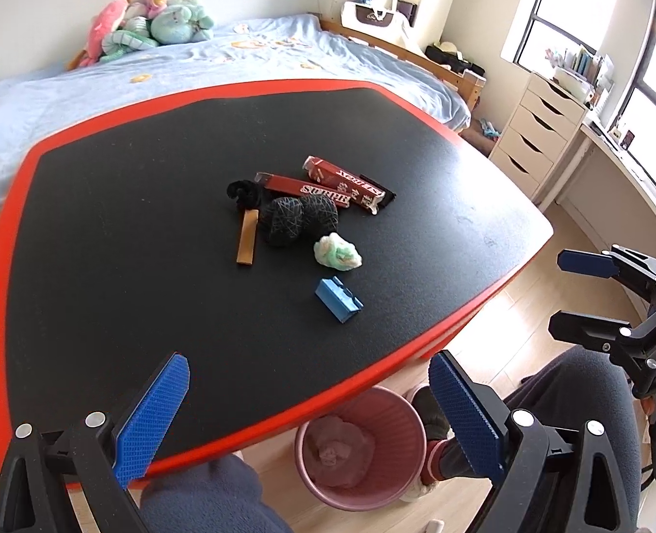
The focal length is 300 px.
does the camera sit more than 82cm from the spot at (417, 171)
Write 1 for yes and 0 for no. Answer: 0
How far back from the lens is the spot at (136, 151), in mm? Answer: around 291mm
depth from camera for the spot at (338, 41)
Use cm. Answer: around 109cm
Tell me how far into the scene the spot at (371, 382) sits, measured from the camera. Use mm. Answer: around 194mm
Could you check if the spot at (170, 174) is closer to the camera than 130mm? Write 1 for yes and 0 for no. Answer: 0
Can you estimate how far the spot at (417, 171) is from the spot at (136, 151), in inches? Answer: around 14in
